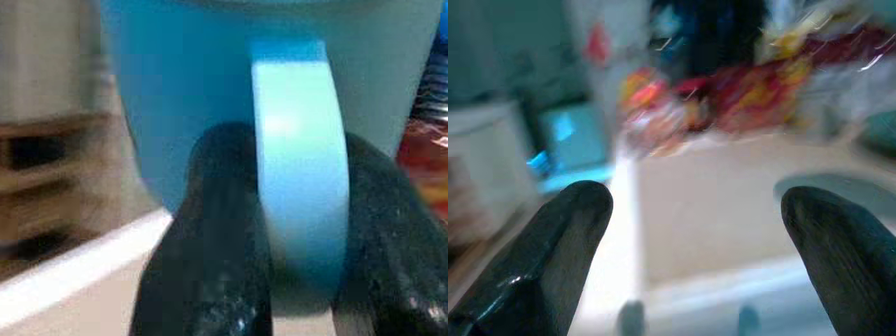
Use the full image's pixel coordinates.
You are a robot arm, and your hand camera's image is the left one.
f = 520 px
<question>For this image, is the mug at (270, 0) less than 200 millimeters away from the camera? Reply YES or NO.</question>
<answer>YES.</answer>
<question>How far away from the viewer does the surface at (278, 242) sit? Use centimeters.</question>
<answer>7.0 centimeters.</answer>
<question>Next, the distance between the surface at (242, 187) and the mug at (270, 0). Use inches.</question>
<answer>1.1 inches.</answer>
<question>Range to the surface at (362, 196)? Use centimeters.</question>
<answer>6.9 centimeters.</answer>
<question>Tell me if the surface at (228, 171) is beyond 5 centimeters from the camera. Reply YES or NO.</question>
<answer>YES.</answer>
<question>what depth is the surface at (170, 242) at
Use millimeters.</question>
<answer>65 millimeters.</answer>
